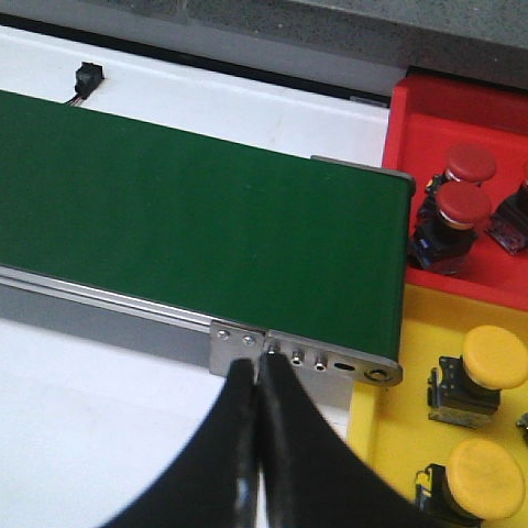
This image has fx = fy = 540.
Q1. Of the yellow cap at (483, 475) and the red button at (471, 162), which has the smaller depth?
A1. The yellow cap is nearer the lens.

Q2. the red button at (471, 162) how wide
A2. My estimate is 1.4 in.

